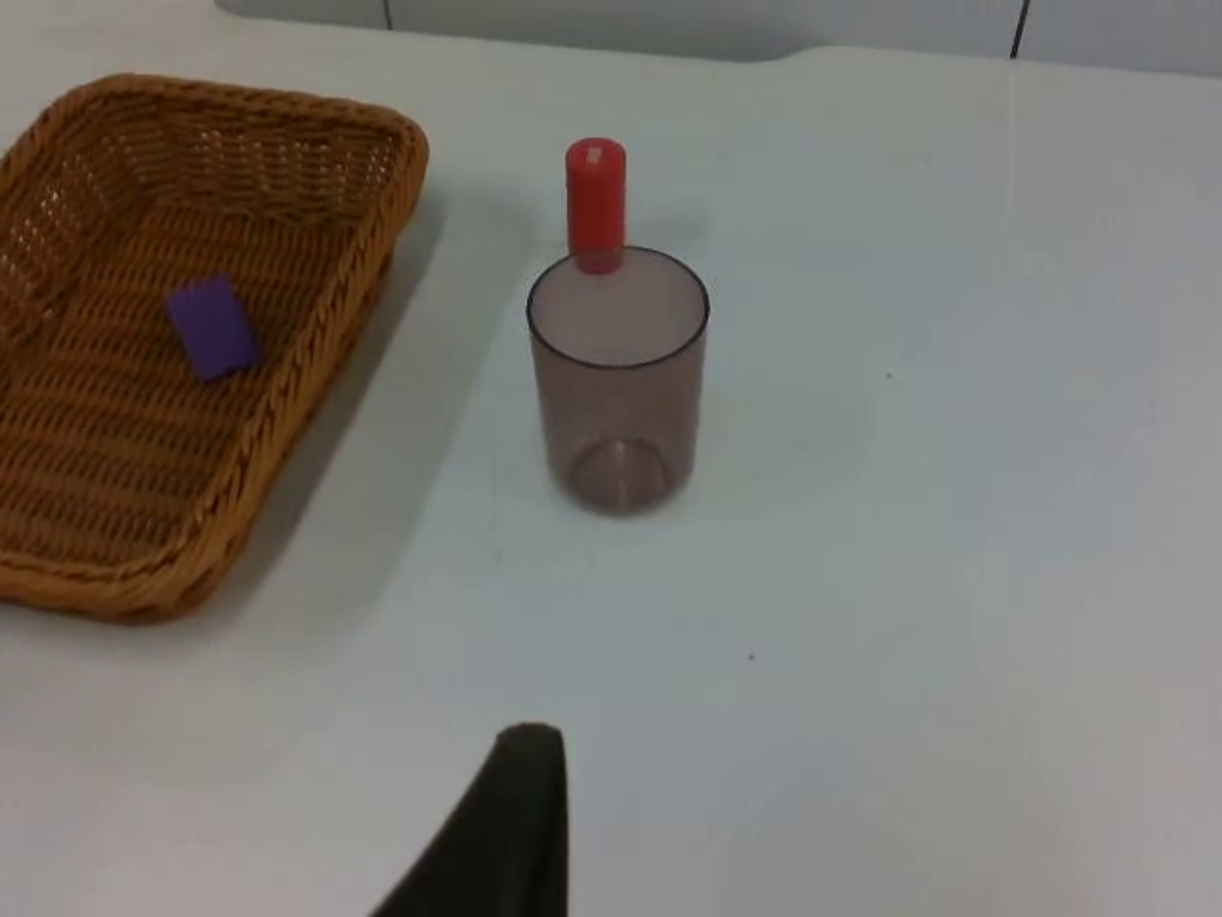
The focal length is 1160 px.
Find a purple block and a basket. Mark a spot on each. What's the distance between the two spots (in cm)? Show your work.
Purple block: at (209, 325), depth ≈ 52.3 cm
Basket: at (325, 363), depth ≈ 48.4 cm
Offset in the image plane ≈ 6.4 cm
Depth offset = 52.3 - 48.4 = 3.9 cm
Total distance = √(offset in the image plane² + depth offset²) = √(6.4² + 3.9²) = 7.5 cm
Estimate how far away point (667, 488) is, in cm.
48.8
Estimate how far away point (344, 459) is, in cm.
51.5
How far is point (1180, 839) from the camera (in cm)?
39.7
